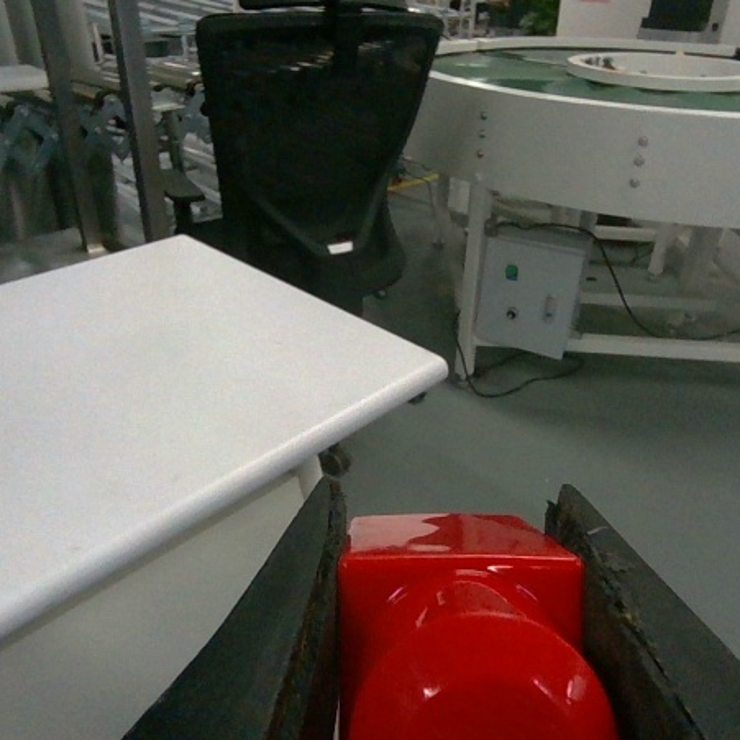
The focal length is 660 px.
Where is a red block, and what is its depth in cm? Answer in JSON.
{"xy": [466, 609], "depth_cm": 7.3}
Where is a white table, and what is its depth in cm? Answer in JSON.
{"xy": [89, 396], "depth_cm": 59.5}
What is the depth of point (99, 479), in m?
0.49
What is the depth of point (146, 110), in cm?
116.3
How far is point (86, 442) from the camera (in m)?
0.53
